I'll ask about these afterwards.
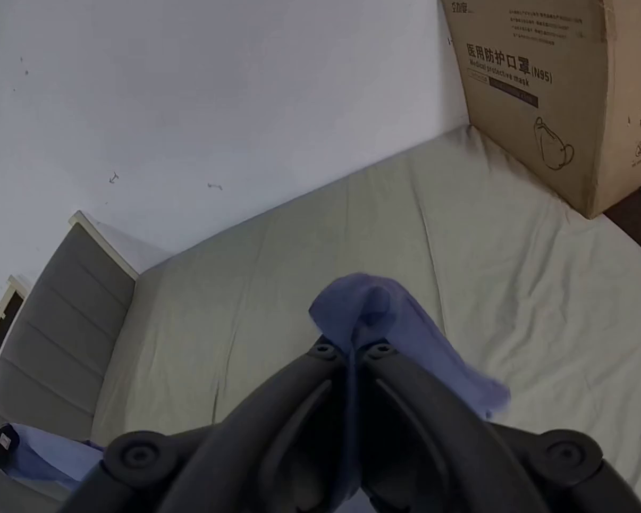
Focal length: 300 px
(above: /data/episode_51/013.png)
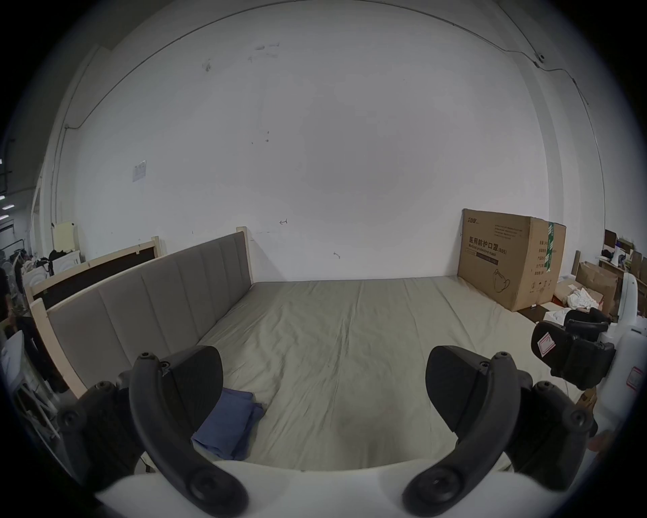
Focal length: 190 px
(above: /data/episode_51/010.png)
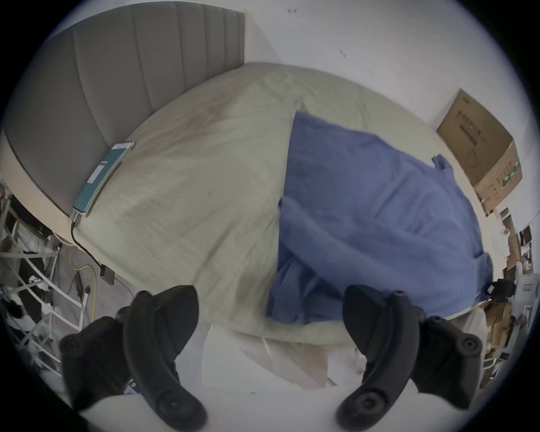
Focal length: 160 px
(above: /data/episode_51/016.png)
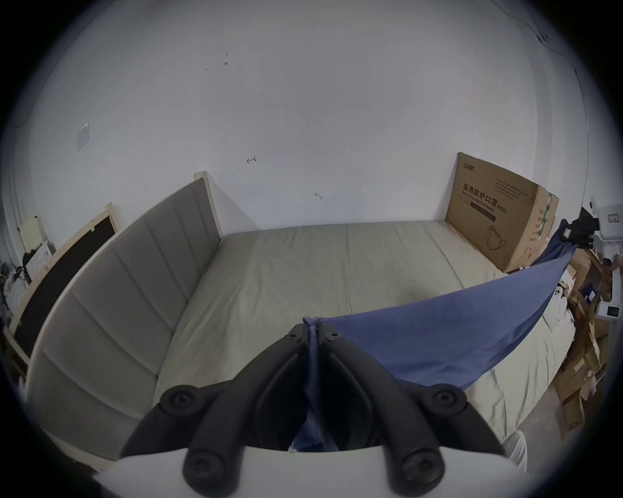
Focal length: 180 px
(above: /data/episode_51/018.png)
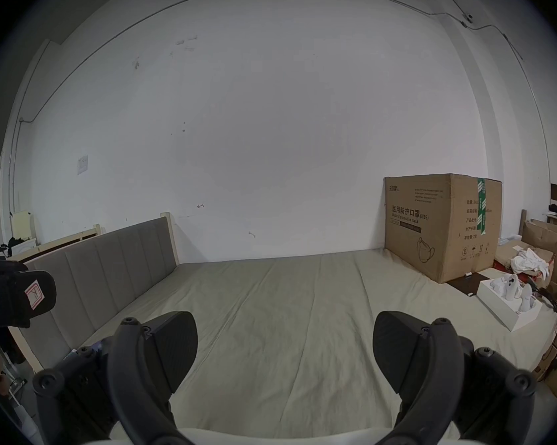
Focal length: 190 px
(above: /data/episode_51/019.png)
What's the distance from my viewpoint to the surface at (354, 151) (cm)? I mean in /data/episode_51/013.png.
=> 95.9
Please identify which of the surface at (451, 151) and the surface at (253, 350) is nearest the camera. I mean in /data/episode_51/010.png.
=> surface at (253, 350)
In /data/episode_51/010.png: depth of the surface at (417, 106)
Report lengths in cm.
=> 92.5
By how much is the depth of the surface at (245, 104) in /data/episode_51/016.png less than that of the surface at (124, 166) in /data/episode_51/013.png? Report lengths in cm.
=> 60.6
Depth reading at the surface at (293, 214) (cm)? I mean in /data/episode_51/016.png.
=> 16.6
